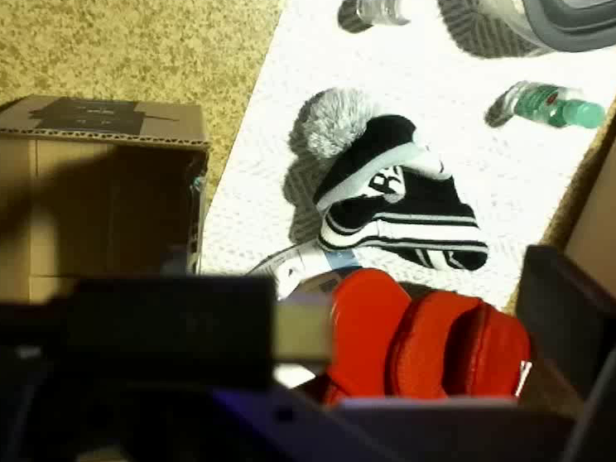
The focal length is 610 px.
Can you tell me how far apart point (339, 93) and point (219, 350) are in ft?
1.636

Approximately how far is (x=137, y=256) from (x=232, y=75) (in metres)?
0.201

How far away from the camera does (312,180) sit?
620 mm

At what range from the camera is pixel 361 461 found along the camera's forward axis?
0.076 metres

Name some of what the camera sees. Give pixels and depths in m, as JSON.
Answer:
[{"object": "white mat", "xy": [524, 181], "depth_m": 0.674}, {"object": "speckled tan counter", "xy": [82, 49], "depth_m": 0.528}]

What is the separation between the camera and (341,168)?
55.3 centimetres

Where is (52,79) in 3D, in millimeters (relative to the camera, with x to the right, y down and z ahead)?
(-234, -138, 530)

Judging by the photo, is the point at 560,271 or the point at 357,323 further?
the point at 357,323

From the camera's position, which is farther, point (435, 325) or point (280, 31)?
point (435, 325)

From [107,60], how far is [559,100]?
1.354ft

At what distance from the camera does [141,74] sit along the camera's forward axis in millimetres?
548

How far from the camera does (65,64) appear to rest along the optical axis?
529 millimetres

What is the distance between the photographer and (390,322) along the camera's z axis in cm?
60.0

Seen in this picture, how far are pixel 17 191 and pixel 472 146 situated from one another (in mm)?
449

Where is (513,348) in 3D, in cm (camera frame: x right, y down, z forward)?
(21.8, 12.5, 68.4)

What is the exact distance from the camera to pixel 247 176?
1.977 feet

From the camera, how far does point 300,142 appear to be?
604 mm

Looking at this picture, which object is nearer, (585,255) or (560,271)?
(560,271)
